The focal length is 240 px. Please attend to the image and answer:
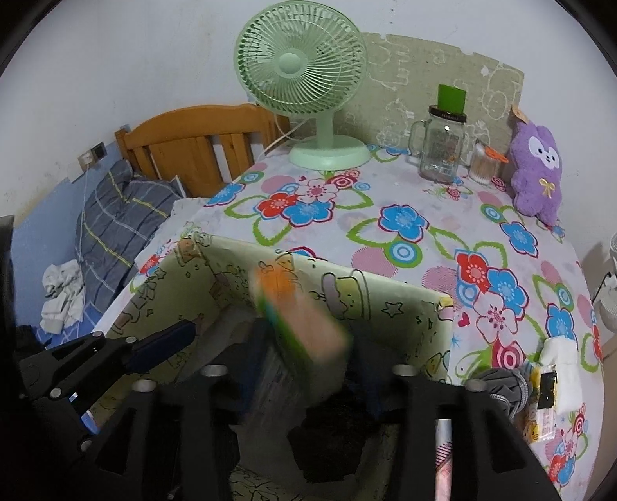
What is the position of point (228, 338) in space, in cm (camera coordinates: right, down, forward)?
(-7.3, 7.9, 20.1)

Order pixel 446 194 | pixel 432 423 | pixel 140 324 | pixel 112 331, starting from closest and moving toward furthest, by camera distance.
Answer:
pixel 432 423 → pixel 112 331 → pixel 140 324 → pixel 446 194

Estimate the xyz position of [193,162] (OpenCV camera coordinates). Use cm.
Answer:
(-41.9, -32.5, 76.8)

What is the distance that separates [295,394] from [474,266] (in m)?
0.253

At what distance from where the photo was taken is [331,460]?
9.4 cm

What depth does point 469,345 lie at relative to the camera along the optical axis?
0.182m

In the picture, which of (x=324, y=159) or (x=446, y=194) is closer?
(x=446, y=194)

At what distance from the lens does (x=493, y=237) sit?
28.3cm

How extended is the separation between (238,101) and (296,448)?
0.736 meters

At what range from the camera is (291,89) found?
1.006 feet

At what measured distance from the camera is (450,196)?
1.178 ft

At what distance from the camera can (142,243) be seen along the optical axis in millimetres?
658

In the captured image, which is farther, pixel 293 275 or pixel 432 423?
pixel 293 275

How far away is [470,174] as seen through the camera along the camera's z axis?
417mm

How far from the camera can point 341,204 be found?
0.352 metres

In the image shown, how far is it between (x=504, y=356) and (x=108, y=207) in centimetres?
119.3

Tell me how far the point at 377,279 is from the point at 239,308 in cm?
14.1

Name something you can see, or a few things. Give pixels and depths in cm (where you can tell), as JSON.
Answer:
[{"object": "yellow-green cartoon-print fabric bin", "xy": [389, 305], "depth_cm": 13.4}, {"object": "green desk fan", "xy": [306, 74], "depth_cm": 28.1}, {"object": "purple plush", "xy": [539, 172]}, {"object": "white pack", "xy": [561, 371]}]
